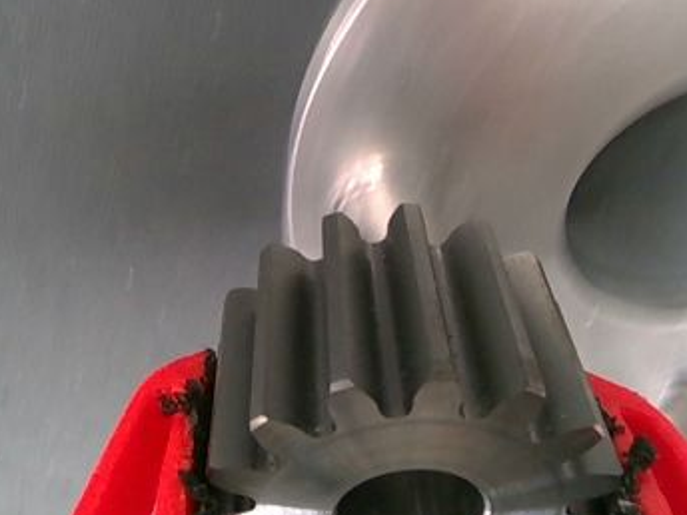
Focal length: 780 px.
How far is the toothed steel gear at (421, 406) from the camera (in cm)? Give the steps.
Physical span ≈ 3.7 cm
Edges: (210, 454), (582, 370)
Span in the image = sqrt((582 - 210)^2 + (454 - 370)^2) = 381 px
Distance from the camera = focal length * physical span / span in the image = 780 * 3.7 / 381 = 7.6 cm
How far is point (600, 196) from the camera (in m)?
0.129
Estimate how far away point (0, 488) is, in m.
0.169
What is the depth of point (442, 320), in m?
0.075
